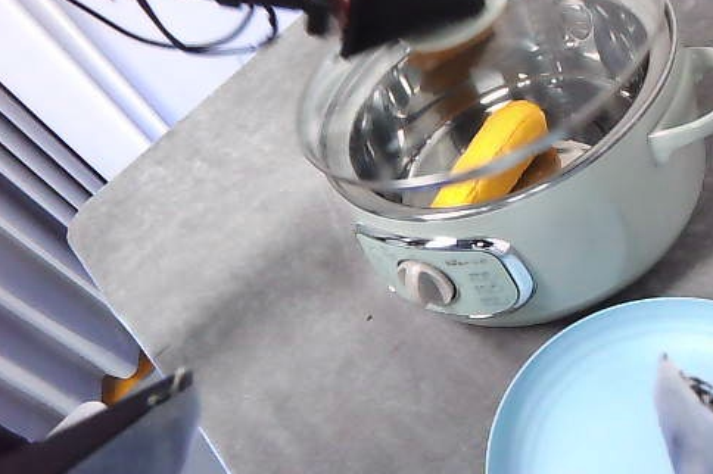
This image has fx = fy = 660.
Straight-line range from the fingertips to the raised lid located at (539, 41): 0.41 metres.
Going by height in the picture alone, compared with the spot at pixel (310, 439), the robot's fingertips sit higher.
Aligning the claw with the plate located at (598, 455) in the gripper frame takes 0.10 metres right and 0.17 metres down.
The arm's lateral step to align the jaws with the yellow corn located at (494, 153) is 0.04 metres right.
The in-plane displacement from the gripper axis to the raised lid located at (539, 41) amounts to 0.08 metres right and 0.04 metres up.
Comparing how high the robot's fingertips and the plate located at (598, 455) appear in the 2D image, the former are higher.
